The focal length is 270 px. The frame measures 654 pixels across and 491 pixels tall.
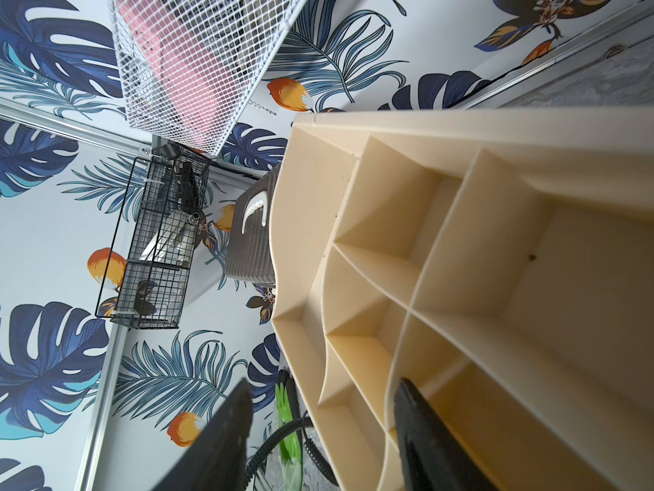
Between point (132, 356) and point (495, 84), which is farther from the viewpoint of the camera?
point (132, 356)

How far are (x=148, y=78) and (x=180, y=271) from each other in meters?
0.455

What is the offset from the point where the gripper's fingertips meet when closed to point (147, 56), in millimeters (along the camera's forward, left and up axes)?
(160, 170, 216)

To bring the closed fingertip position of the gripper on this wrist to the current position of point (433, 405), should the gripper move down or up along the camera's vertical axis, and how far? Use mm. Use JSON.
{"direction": "down", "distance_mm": 20}

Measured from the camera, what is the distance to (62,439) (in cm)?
55.9

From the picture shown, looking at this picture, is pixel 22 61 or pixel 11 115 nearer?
pixel 22 61

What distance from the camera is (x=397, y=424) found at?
0.095 meters

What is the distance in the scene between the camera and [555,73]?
0.992ft

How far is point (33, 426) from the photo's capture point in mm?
539

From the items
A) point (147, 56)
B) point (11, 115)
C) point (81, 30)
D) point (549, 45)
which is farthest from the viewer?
point (11, 115)

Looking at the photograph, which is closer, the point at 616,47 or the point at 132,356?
the point at 616,47

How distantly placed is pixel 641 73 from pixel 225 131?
16.09 inches

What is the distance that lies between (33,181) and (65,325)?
0.289 metres

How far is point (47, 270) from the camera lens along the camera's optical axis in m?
0.566

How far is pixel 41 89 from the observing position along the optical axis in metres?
0.482

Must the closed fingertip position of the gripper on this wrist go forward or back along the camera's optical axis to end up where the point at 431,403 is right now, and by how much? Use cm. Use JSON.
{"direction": "forward", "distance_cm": 3.4}

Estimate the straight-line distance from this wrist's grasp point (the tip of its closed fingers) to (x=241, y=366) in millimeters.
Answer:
757

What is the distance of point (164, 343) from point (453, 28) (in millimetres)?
800

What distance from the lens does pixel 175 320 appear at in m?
0.635

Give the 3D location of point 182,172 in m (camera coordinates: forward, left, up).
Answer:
(0.629, 0.334, 0.158)

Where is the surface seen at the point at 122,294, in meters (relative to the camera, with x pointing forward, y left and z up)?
(0.598, 0.445, -0.099)

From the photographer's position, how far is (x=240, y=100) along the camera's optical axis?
0.265 m

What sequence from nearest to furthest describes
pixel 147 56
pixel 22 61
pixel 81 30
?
pixel 147 56, pixel 81 30, pixel 22 61

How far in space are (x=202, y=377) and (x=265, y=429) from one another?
236 millimetres

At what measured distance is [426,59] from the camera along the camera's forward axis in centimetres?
37.4

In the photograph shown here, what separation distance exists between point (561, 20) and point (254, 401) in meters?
0.920

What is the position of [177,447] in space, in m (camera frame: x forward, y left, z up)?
(0.670, 0.362, -0.454)
